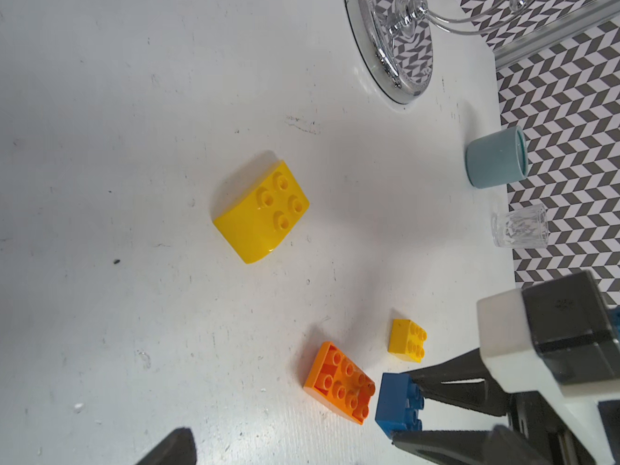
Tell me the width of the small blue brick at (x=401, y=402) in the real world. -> About 1.2 inches.
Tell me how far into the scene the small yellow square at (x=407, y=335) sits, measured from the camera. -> About 11.8 inches.
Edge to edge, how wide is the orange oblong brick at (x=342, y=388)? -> About 1.3 inches.
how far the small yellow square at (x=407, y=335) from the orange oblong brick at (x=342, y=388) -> About 4.0 inches.
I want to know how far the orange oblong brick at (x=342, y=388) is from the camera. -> About 8.9 inches.
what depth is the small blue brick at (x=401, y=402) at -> About 8.4 inches.
